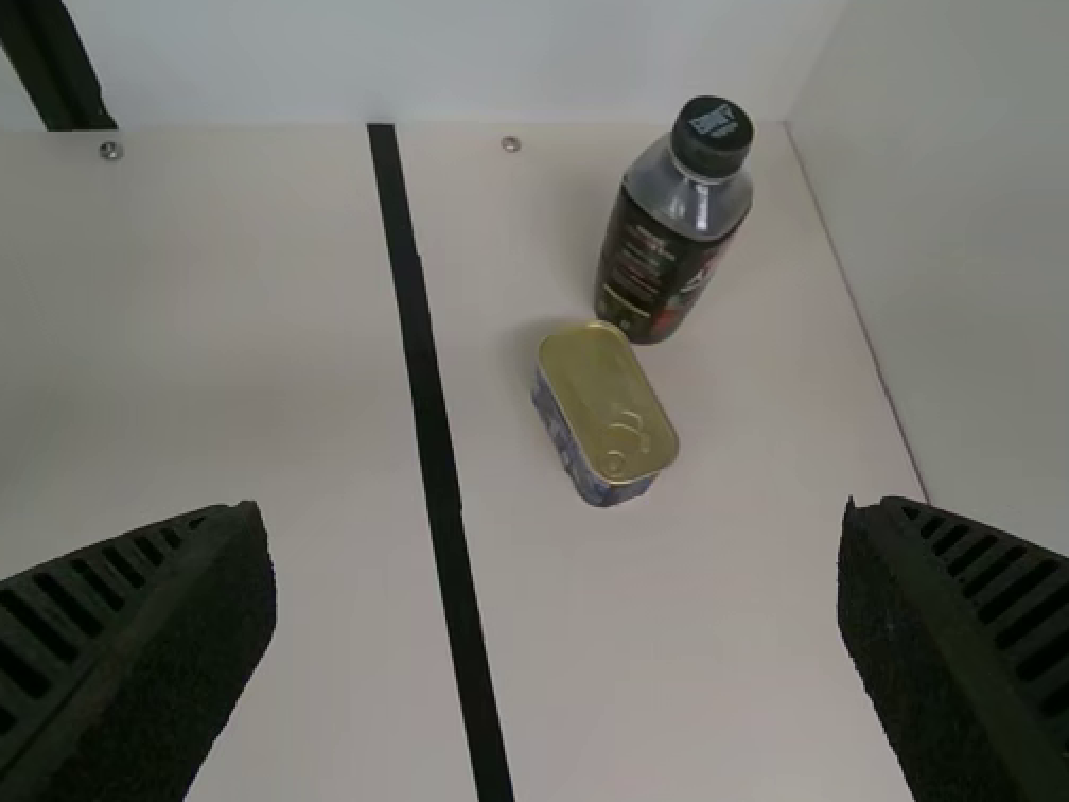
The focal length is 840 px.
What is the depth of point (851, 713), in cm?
48.1
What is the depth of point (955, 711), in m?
0.078
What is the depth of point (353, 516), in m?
0.463
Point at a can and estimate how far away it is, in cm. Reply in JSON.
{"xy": [611, 433], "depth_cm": 46.7}
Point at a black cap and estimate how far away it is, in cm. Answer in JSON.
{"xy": [711, 132], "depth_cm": 41.2}
